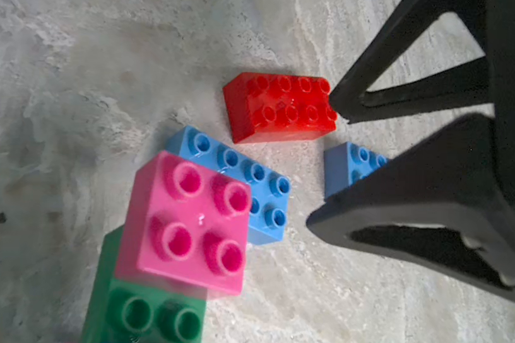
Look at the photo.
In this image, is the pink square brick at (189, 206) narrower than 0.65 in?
No

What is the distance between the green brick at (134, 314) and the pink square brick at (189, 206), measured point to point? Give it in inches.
approx 1.1 in

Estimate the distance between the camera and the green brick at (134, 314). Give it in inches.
4.3 in from the camera.

